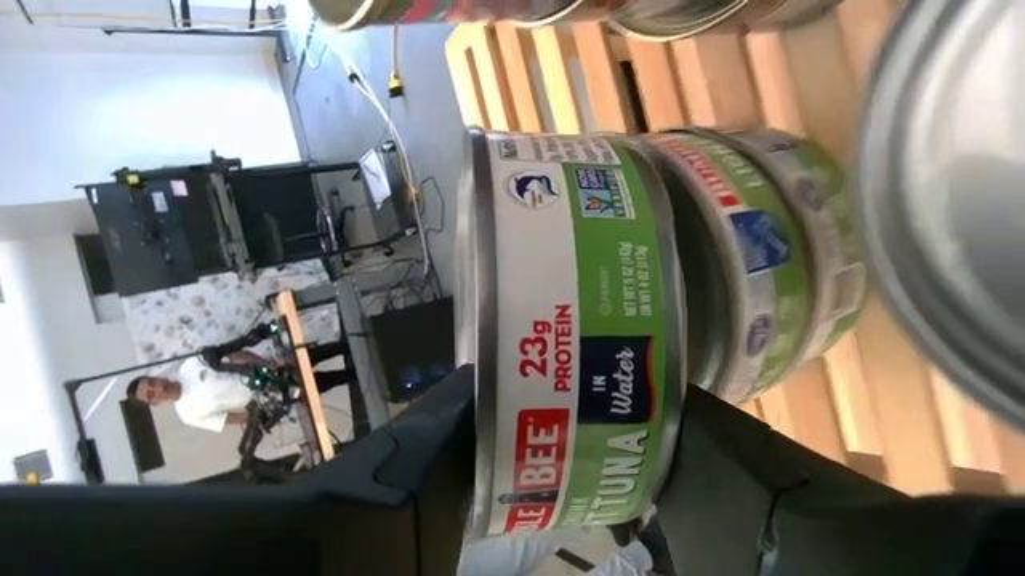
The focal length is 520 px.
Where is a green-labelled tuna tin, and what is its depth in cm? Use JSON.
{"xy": [771, 288], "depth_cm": 11.1}
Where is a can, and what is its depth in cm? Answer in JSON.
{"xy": [570, 328], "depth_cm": 7.9}
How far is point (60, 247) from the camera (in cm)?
333.2
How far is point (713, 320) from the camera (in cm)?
10.7
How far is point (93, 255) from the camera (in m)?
3.452
